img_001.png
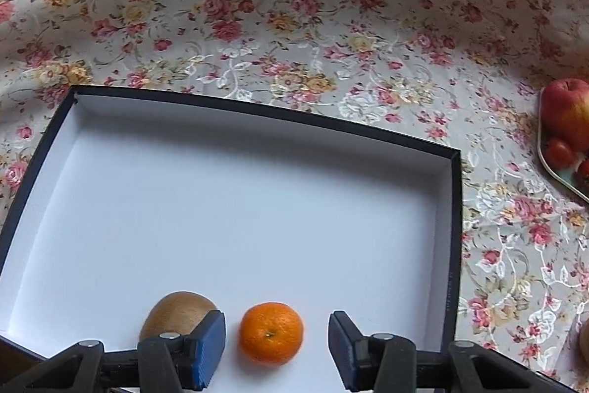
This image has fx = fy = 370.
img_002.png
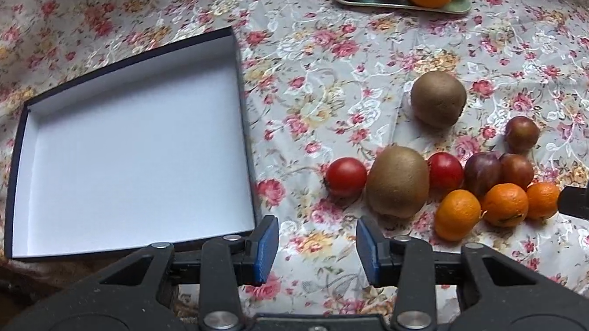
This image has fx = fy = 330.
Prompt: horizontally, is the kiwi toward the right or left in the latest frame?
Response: Right

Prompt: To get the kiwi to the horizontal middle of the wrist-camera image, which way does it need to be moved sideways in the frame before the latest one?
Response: Right

